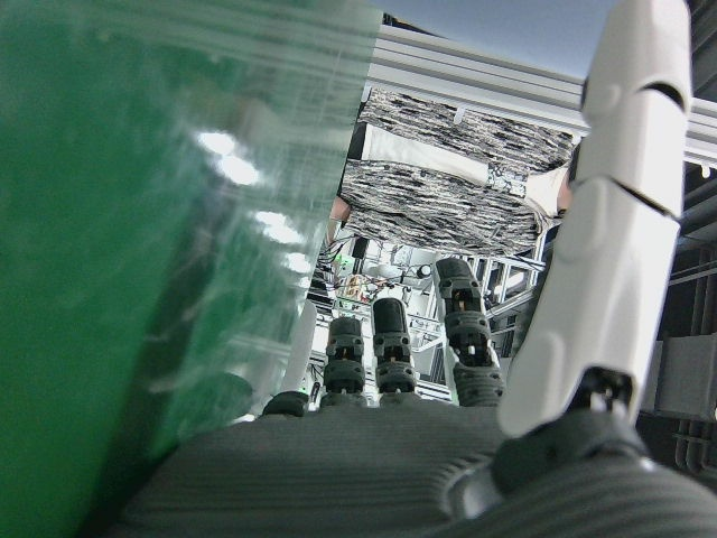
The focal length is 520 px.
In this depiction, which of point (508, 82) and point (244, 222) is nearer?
point (244, 222)

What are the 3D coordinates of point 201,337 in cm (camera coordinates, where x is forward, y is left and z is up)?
(13.0, 4.0, -1.6)

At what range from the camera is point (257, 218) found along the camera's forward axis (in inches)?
6.02

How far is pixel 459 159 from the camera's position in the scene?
1.43 metres

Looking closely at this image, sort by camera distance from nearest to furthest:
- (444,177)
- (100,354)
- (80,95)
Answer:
1. (80,95)
2. (100,354)
3. (444,177)

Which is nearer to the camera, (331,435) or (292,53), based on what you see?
(331,435)

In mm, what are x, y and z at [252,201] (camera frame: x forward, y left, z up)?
(142, 29, 20)

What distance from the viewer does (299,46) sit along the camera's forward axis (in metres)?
0.15

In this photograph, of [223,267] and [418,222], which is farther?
[418,222]

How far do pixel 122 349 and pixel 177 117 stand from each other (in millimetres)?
40

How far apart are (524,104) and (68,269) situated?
0.55 metres

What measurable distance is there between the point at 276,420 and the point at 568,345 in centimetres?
6.3

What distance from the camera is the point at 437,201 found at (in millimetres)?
1482

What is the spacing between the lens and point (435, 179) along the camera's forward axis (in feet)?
4.78

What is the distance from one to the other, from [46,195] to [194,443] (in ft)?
0.19

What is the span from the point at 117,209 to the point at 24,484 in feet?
0.13

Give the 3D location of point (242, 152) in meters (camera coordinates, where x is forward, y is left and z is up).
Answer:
(0.123, 0.028, 0.028)

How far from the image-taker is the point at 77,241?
0.07m

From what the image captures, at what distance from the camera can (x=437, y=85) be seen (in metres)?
0.54

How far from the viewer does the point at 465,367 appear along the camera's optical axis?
0.629ft

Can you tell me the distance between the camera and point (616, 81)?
8.0cm

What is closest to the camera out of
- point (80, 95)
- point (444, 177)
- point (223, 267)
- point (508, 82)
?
point (80, 95)
